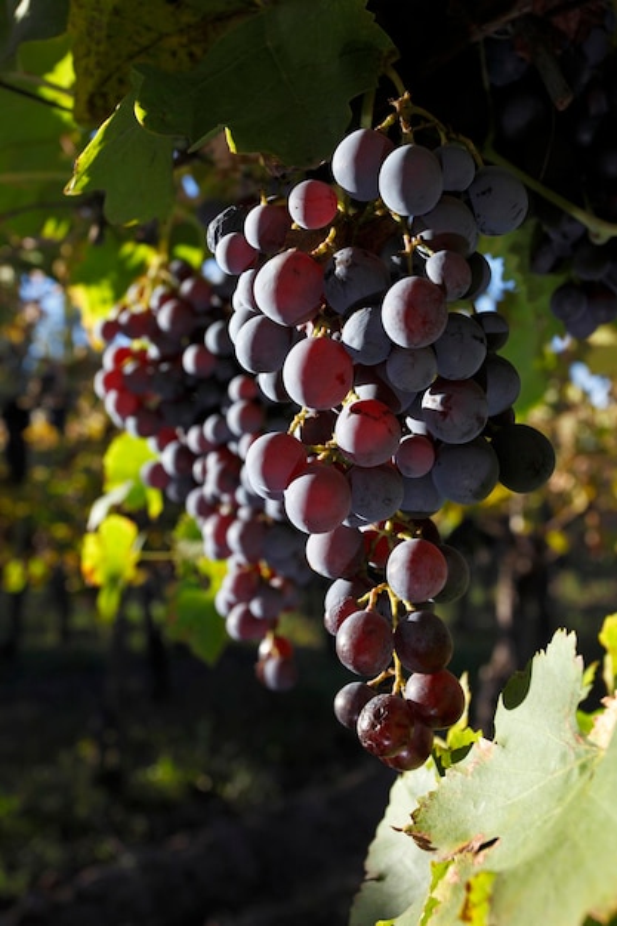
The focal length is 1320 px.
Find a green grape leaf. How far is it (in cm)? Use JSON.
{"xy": [127, 169], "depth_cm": 40.9}
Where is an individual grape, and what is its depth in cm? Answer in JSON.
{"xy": [289, 287], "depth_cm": 34.0}
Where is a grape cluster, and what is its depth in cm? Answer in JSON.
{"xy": [381, 398], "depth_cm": 34.8}
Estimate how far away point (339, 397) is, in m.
0.343
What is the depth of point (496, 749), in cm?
33.9
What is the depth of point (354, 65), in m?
0.364
